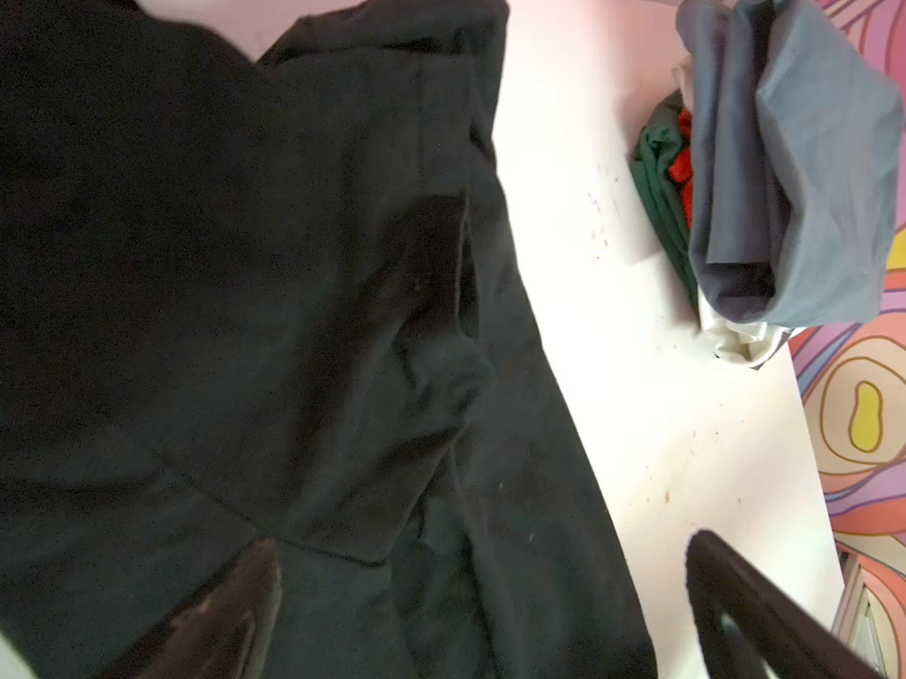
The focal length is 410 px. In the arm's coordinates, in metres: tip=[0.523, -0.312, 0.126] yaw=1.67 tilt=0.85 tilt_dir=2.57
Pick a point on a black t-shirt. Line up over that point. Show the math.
Black t-shirt: at (207, 288)
Spot straight below the gripper: (351, 501)
Offset right in the image ≈ -0.053 m
Offset up in the image ≈ 0.073 m
Image right, in the arm's axes = (cos(yaw), sin(yaw)) = (cos(1.67), sin(1.67)) = (-0.099, 0.995)
Image up, in the arm's axes = (-sin(yaw), cos(yaw)) = (-0.995, -0.099)
Move = offset right × image right + offset up × image up = -0.053 × (-0.099, 0.995) + 0.073 × (-0.995, -0.099) = (-0.067, -0.060) m
New position = tip + move = (0.523, -0.312) + (-0.067, -0.060) = (0.456, -0.372) m
Length of the move = √((-0.067)² + (-0.060)²) = 0.090 m
Lined up before the move (within 0.02 m)? 0.090 ≥ 0.02, so no
